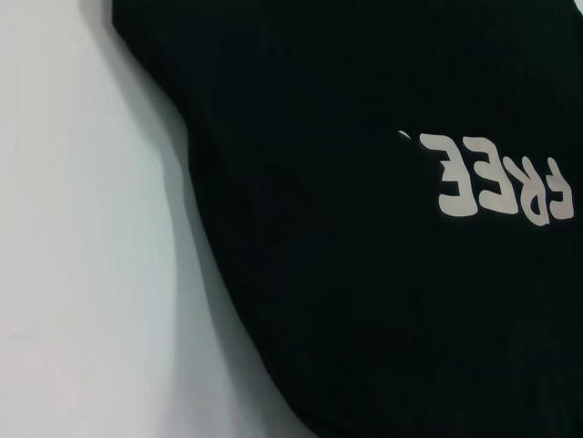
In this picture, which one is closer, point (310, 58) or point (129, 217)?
point (129, 217)

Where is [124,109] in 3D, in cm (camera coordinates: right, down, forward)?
(-6.4, -4.5, 22.3)

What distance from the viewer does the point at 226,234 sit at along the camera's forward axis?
0.734 ft

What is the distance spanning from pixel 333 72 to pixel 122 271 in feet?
0.556

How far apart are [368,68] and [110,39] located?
15.4 centimetres

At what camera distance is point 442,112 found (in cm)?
35.7

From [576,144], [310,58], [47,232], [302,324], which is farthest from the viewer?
[576,144]

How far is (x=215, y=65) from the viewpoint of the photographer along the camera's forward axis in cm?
25.0

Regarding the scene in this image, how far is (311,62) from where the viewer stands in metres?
0.296

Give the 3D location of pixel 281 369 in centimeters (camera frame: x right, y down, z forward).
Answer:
(-0.1, 5.6, 21.3)

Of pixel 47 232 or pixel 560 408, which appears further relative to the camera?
pixel 560 408

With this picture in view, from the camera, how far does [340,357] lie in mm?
227

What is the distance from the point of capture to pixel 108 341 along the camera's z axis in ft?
0.603

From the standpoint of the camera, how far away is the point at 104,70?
8.85 inches

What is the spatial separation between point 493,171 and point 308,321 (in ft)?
0.652

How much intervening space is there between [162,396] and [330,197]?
0.394 ft

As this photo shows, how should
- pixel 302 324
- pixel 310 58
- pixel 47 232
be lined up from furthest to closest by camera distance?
pixel 310 58
pixel 302 324
pixel 47 232

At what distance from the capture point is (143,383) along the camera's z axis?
0.606 ft

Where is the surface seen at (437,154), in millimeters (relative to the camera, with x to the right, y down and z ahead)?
(91, -41, 333)

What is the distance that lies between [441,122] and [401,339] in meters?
0.161

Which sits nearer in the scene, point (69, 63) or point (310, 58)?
point (69, 63)

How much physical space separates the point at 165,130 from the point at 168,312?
78 millimetres

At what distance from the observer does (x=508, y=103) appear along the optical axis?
412 mm
